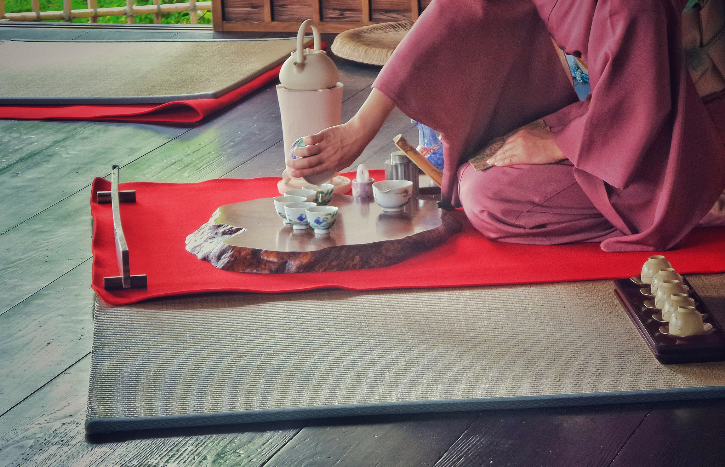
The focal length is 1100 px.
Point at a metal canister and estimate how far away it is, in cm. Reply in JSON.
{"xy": [401, 170], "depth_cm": 222.8}
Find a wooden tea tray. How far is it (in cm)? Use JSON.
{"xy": [312, 250], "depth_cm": 194.5}
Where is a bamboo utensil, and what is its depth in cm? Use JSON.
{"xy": [419, 159], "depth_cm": 214.3}
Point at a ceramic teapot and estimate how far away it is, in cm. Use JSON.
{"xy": [308, 65], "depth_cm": 219.2}
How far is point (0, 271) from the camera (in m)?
1.994
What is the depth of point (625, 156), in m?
1.858
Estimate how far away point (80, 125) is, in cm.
289.1
